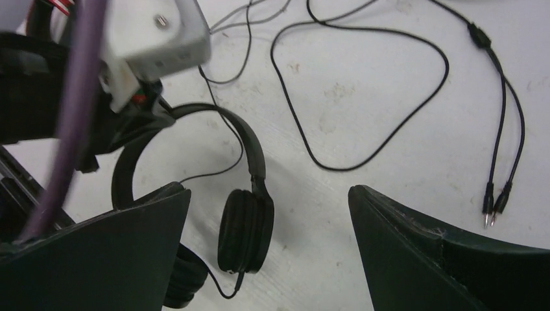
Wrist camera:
Operator: The distance from the gripper fingertips to the small black headset is what? A rough figure will do.
Robot: 9 centimeters
